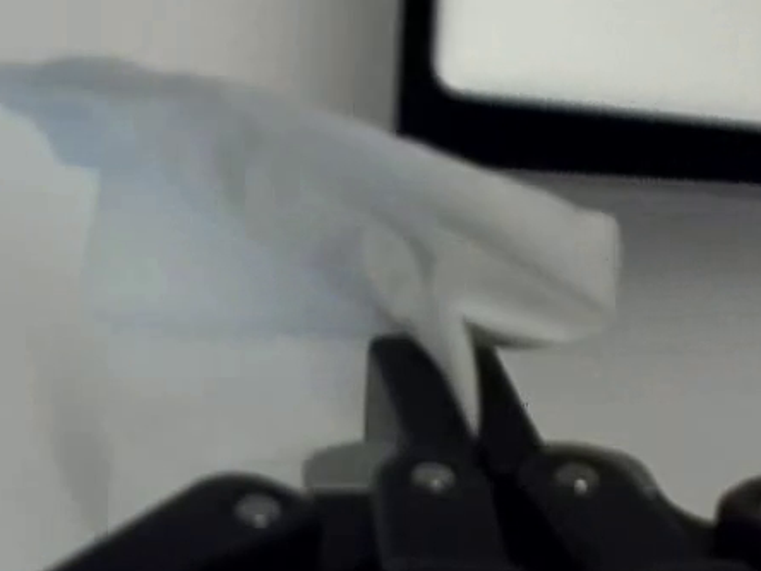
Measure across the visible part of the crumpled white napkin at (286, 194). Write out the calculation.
Actual span ≈ 3.5 cm
Edges: (249, 338), (310, 104)
Apparent span = √((310 - 249)² + (338 - 104)²) = 242 px
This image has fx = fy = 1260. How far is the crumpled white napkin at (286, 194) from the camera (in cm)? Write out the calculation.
Distance = focal length × actual span / apparent span = 1260 × 3.5 / 242 = 18.2 cm
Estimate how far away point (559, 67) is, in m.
0.182
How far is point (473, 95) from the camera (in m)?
0.182
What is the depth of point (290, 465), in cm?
23.2
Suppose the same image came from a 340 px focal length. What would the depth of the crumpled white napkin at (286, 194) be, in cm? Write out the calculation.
Distance = focal length × actual span / apparent span = 340 × 3.5 / 242 = 4.9 cm
